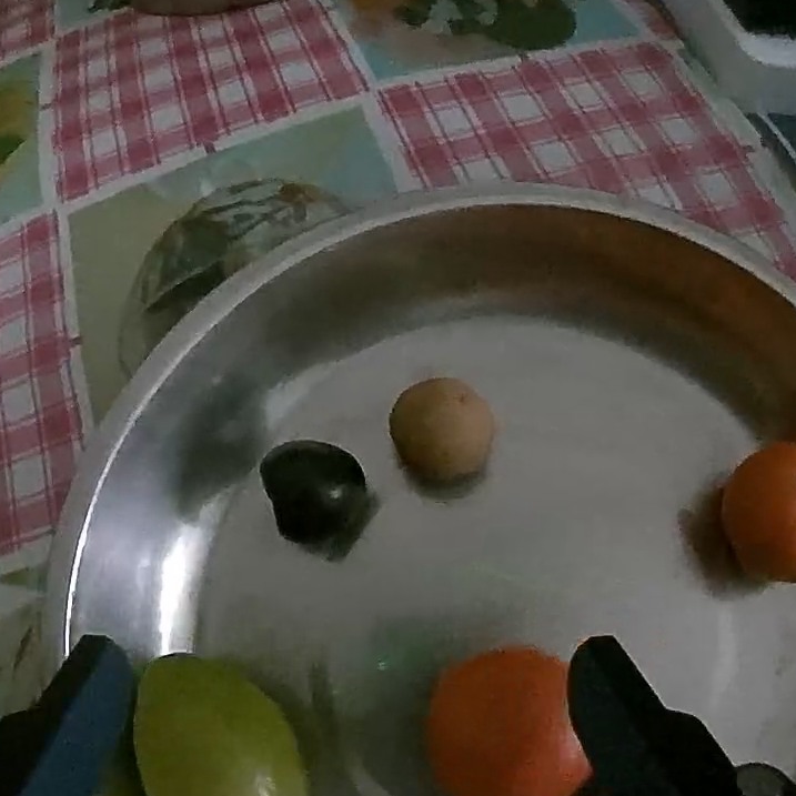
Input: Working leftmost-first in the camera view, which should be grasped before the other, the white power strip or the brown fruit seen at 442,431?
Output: the brown fruit
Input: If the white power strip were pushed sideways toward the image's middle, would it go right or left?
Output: left
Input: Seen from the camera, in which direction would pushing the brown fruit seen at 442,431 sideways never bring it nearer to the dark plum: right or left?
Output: right
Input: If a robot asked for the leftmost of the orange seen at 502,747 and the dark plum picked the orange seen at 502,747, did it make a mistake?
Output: yes
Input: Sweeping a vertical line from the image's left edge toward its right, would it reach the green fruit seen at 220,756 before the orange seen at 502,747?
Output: yes
